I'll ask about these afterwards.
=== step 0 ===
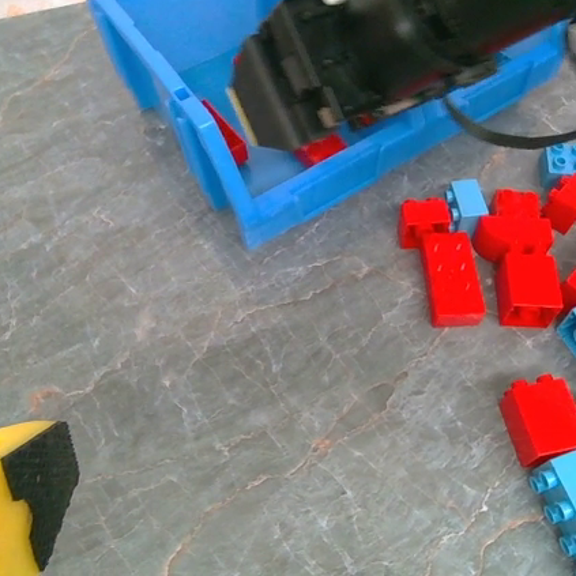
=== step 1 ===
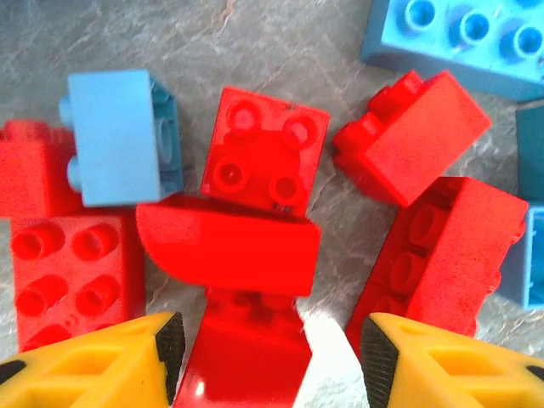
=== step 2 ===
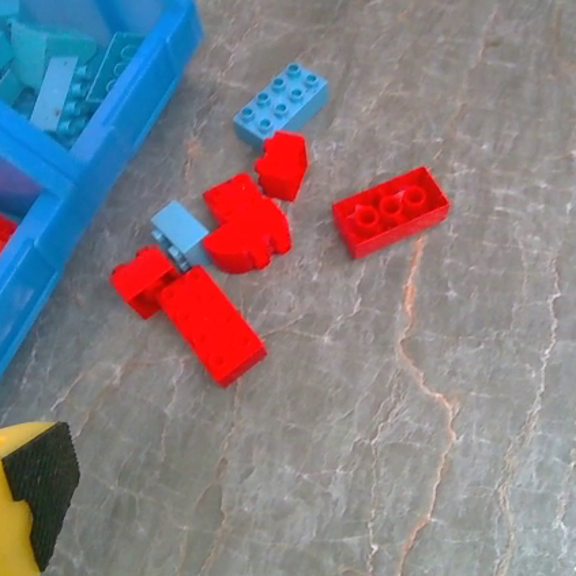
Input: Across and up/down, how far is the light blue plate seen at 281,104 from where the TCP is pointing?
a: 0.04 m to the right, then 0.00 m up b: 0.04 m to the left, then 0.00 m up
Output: b
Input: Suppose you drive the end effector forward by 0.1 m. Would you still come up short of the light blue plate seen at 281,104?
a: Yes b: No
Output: a
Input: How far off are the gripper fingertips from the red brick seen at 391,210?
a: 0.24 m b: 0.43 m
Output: a
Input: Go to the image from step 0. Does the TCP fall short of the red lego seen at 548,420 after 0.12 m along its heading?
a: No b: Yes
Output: b
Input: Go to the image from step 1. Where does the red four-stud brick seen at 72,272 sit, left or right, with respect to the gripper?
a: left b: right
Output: a
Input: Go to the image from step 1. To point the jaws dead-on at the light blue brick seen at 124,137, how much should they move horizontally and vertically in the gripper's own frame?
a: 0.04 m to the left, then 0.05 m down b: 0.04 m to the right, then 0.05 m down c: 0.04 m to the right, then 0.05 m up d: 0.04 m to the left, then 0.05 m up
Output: d
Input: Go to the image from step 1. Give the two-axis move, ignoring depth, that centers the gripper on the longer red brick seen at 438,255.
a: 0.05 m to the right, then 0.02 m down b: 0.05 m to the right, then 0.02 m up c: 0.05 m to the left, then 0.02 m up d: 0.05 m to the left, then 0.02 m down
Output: b
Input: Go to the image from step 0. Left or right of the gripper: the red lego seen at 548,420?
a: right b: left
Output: a
